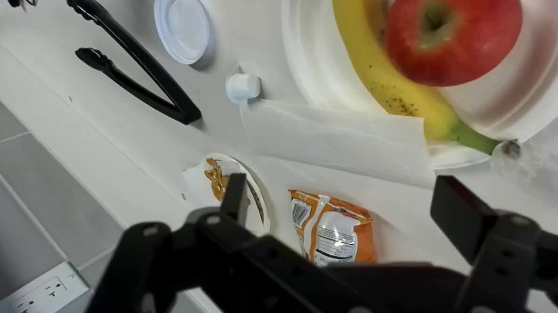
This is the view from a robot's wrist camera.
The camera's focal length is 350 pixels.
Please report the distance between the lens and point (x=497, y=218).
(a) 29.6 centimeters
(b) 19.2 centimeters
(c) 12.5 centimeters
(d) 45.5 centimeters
(c) 12.5 centimeters
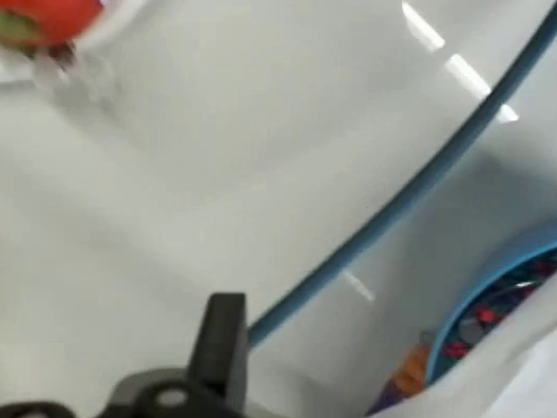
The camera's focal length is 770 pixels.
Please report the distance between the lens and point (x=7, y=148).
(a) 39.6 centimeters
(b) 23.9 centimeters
(a) 39.6 centimeters
